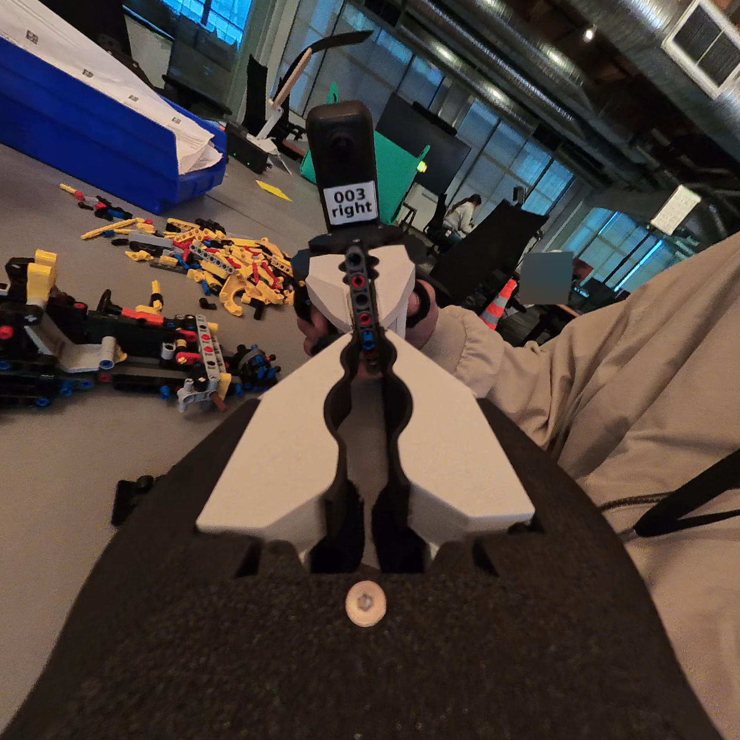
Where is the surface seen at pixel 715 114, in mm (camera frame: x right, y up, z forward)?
(2973, 2202, 2876)

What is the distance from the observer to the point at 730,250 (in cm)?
29.8

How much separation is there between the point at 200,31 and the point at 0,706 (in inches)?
267.92

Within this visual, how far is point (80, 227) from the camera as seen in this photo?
1.102 ft

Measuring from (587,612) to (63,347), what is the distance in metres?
0.261

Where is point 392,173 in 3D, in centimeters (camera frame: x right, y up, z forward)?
(8.5, 73.4, 126.3)

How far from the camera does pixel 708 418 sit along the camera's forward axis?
25.4 centimetres

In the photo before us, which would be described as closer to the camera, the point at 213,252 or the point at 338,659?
the point at 338,659

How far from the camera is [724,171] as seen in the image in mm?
3757

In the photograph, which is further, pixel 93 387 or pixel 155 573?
pixel 93 387

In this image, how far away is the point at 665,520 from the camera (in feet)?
0.747

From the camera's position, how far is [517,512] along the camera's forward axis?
0.066 m

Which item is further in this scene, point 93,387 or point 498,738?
point 93,387

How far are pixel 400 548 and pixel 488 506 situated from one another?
175 mm

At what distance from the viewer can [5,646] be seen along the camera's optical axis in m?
0.122

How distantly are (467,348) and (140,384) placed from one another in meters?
0.276

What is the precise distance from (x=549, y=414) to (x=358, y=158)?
0.327 metres

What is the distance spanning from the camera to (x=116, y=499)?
0.168 meters

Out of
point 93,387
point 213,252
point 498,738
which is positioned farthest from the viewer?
point 213,252

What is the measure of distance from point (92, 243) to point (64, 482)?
26.3 cm

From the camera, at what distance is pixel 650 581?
0.700 ft

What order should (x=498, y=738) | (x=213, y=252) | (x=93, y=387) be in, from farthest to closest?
(x=213, y=252), (x=93, y=387), (x=498, y=738)

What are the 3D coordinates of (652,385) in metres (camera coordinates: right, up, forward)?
(0.252, -0.013, 0.302)
